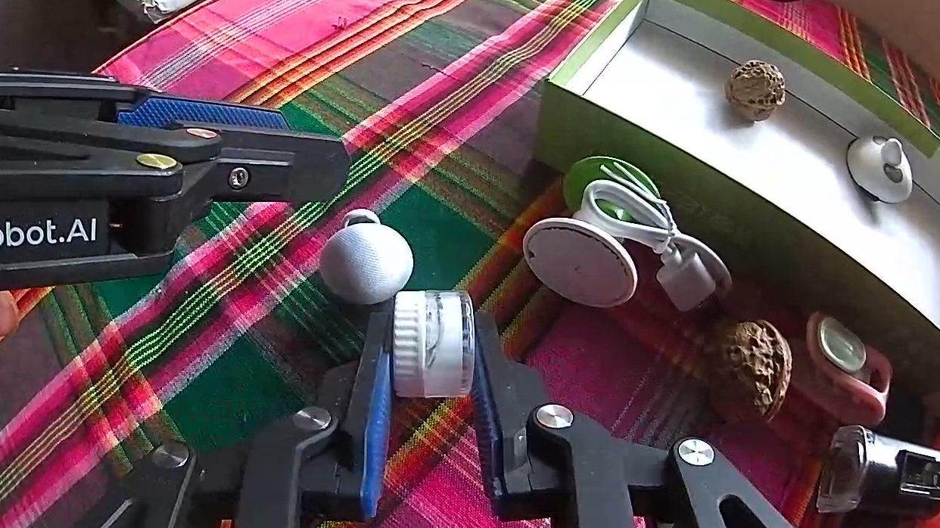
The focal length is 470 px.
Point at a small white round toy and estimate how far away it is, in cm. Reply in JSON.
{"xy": [363, 259], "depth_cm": 12.1}
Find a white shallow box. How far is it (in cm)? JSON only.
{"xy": [779, 191], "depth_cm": 15.7}
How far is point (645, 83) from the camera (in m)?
0.197
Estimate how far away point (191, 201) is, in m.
0.078
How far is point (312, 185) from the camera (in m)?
0.124
